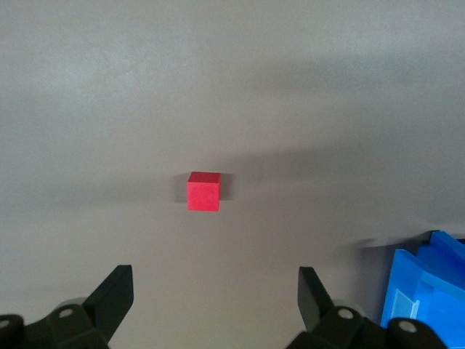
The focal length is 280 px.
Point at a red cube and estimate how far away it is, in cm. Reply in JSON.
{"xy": [202, 183], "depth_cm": 29.0}
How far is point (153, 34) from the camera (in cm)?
27.3
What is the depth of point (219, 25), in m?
0.272
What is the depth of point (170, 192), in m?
0.326
